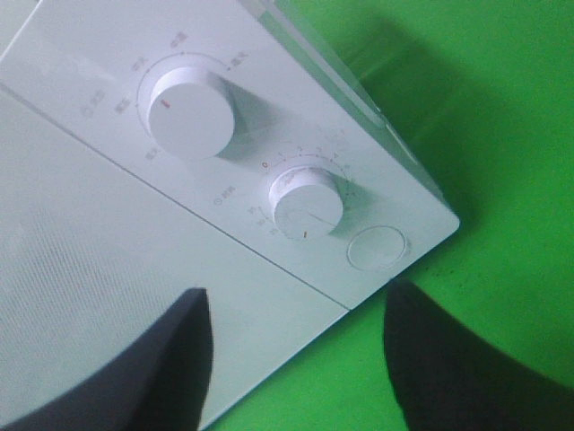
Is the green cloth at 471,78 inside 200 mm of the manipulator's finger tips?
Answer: No.
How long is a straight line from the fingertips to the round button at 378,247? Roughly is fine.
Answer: 155 mm.
